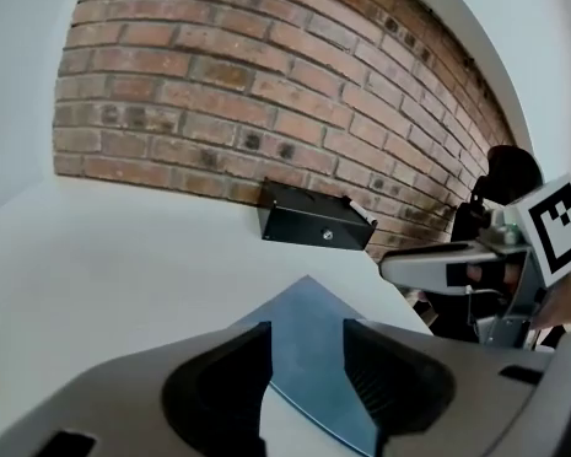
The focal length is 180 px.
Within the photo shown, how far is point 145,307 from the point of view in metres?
0.17

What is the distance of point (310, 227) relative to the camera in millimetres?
347

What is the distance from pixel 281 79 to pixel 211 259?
372mm

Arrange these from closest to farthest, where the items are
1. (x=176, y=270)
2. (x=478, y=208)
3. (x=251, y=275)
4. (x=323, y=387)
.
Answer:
(x=323, y=387) → (x=176, y=270) → (x=251, y=275) → (x=478, y=208)

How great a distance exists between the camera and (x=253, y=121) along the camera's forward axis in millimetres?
364

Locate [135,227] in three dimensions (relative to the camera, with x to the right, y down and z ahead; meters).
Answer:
(-0.239, -0.002, 0.261)

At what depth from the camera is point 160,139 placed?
340 mm

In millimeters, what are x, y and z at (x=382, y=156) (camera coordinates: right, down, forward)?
(267, -204, 458)

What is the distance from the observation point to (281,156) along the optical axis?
413 mm

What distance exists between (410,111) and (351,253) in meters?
0.44

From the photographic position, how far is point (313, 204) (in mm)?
379

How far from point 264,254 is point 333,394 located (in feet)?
0.71

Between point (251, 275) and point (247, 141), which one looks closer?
point (251, 275)

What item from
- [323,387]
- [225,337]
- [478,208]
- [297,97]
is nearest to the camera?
[225,337]

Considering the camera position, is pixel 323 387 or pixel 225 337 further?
pixel 323 387

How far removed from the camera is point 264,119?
367 mm

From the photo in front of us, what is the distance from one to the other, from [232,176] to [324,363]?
39.2 centimetres

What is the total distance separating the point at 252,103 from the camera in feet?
1.13

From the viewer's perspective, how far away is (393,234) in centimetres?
61.8

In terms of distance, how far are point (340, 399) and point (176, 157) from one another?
1.588ft

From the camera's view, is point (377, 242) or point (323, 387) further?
point (377, 242)

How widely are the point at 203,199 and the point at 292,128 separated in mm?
256

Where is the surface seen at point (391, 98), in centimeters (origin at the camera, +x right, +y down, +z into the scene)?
(26.4, -34.2, 37.9)
